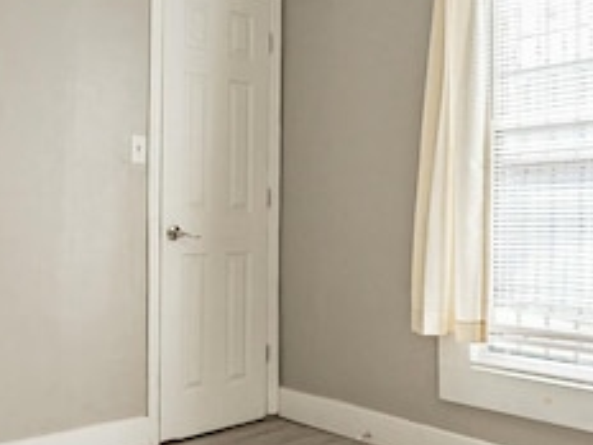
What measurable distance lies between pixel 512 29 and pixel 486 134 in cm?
44

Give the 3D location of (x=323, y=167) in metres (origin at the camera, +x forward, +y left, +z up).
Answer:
(3.76, -0.14, 0.29)

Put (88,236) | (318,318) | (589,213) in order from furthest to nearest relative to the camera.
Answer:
(318,318) → (88,236) → (589,213)

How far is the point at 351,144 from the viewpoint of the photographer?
3618 mm

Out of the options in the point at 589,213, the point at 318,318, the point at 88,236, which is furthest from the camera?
the point at 318,318

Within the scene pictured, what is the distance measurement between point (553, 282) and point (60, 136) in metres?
2.17

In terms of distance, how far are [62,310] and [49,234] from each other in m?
0.35

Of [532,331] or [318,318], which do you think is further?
[318,318]

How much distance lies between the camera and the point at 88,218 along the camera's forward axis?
3199 mm

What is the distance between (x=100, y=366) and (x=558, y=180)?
216 centimetres

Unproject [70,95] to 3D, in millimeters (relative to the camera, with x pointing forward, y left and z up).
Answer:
(3131, 1016, 566)

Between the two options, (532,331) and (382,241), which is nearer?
(532,331)

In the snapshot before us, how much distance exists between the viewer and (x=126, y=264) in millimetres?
3336

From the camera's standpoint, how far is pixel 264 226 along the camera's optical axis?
155 inches

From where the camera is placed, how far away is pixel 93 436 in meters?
3.19

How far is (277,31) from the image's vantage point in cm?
396

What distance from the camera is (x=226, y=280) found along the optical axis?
12.3 feet

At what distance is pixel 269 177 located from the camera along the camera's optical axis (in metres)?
3.95

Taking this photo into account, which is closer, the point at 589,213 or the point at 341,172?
the point at 589,213

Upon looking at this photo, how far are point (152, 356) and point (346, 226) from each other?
3.87 ft

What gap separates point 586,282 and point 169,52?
7.19 ft

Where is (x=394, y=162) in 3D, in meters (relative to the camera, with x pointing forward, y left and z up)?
(3.42, -0.48, 0.29)

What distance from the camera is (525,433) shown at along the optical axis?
2891 millimetres
